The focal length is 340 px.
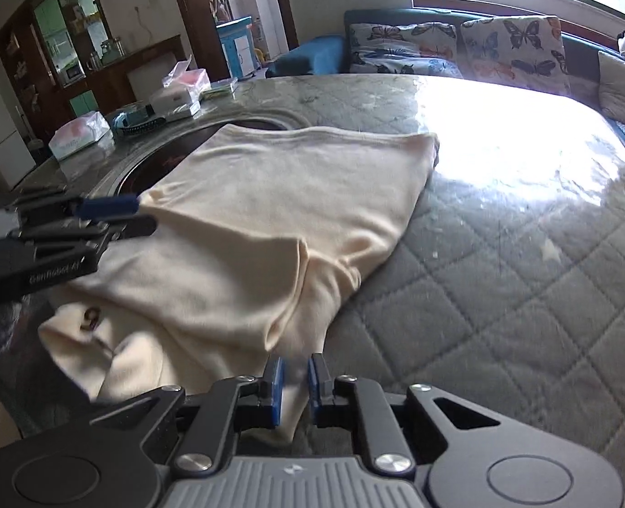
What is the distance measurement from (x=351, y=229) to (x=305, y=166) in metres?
0.110

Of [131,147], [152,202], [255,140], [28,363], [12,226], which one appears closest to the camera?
[12,226]

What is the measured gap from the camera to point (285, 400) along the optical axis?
156mm

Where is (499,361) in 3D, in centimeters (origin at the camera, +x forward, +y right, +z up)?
(15.7, 10.3, -5.6)

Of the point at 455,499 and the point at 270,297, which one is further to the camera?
the point at 270,297

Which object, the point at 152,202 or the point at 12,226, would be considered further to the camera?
the point at 152,202

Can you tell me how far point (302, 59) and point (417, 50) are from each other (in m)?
0.683

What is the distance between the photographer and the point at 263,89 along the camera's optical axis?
57.9 centimetres

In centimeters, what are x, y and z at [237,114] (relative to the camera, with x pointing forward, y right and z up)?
(49.7, -11.6, 22.5)

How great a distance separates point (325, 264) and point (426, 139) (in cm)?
19.5

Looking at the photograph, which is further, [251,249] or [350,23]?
[350,23]

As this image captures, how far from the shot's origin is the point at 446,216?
246 millimetres

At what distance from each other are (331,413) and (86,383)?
179mm

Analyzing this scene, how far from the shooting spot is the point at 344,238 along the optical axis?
0.774ft

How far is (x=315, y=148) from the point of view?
0.345 m

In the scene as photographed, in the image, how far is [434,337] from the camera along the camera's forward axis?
0.175m

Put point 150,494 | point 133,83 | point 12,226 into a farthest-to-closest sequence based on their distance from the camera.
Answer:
point 133,83 → point 12,226 → point 150,494

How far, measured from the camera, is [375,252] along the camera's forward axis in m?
0.212

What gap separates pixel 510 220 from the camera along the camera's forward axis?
0.234 meters

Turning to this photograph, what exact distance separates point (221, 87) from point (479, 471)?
27.17 inches

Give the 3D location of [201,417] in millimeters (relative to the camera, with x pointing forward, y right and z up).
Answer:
(68, -25, -37)

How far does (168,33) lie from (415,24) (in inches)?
73.05

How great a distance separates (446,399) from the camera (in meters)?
0.078
